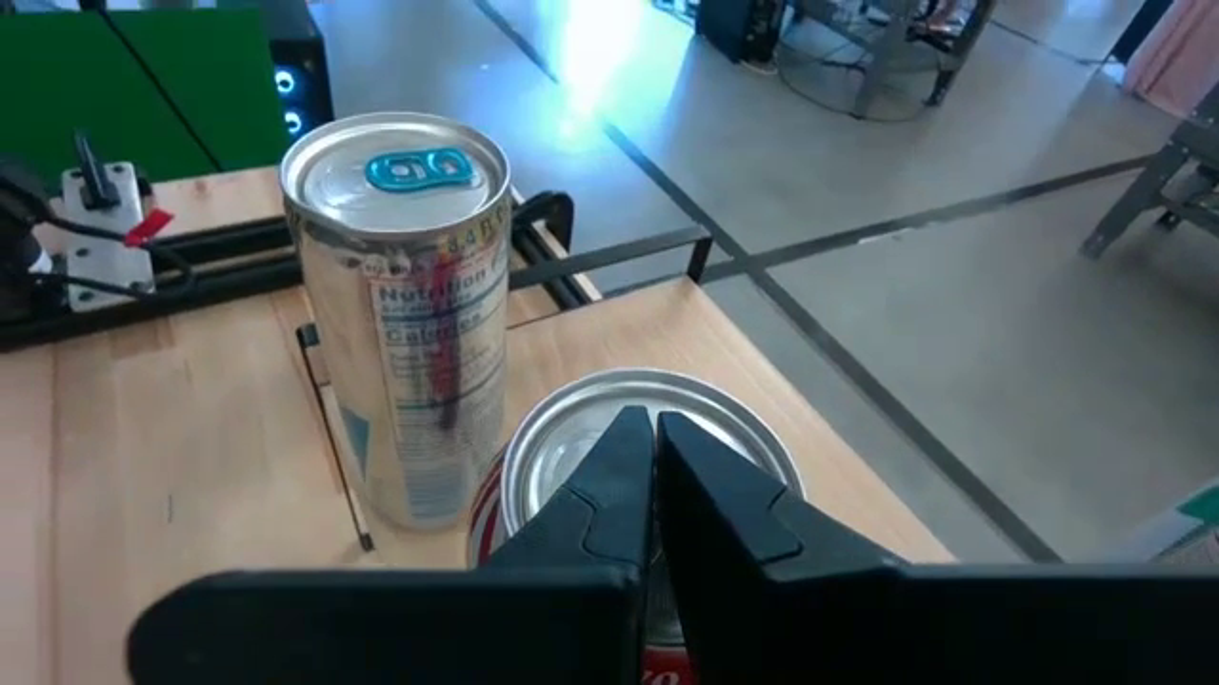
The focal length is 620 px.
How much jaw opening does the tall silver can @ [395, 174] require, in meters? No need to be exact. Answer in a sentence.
It's about 0.05 m across.
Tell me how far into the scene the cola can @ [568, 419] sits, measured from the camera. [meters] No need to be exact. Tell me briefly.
Looks like 0.12 m.
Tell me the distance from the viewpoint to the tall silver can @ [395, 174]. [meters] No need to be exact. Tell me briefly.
Looks like 0.15 m.
